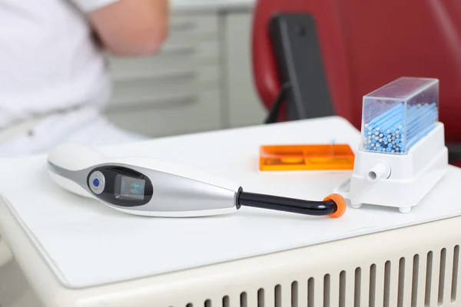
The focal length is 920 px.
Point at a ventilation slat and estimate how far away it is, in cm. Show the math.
Pixel: (456, 275)
Endpoints: (453, 302), (457, 245)
Apparent span = √((457 − 453)² + (302 − 245)²) = 57 px
True span ≈ 4.8 cm
Distance from the camera = focal length × true span / apparent span = 920 × 4.8 / 57 = 77.5 cm
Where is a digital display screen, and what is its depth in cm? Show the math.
Pixel: (131, 188)
Endpoints: (119, 183), (144, 191)
Apparent span = √((144 − 119)² + (191 − 183)²) = 26 px
True span ≈ 2.2 cm
Distance from the camera = focal length × true span / apparent span = 920 × 2.2 / 26 = 77.8 cm
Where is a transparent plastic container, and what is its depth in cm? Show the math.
Pixel: (399, 114)
Endpoints: (361, 148), (438, 80)
Apparent span = √((438 − 361)² + (148 − 80)²) = 103 px
True span ≈ 8.7 cm
Distance from the camera = focal length × true span / apparent span = 920 × 8.7 / 103 = 77.7 cm
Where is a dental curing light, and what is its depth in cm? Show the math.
Pixel: (165, 186)
Endpoints: (48, 168), (340, 214)
Apparent span = √((340 − 48)² + (214 − 168)²) = 296 px
True span ≈ 24.8 cm
Distance from the camera = focal length × true span / apparent span = 920 × 24.8 / 296 = 77.1 cm
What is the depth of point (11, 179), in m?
0.890
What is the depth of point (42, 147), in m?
1.155
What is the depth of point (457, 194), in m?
0.802
